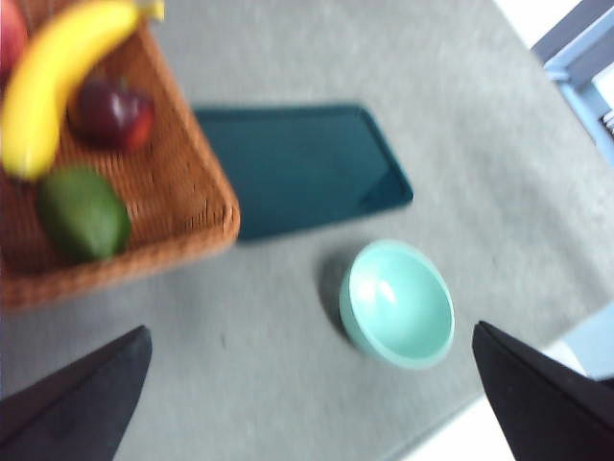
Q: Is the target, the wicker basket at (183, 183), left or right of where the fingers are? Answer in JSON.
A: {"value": "left"}
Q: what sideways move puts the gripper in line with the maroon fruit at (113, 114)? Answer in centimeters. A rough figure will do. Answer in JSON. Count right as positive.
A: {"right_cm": -16}
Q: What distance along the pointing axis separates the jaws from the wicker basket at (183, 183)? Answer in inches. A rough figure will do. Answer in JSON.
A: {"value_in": 10}
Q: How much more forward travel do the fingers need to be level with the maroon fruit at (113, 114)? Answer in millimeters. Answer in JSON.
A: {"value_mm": 247}
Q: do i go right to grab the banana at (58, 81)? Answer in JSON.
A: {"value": false}
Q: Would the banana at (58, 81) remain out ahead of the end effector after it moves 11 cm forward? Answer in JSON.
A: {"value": true}
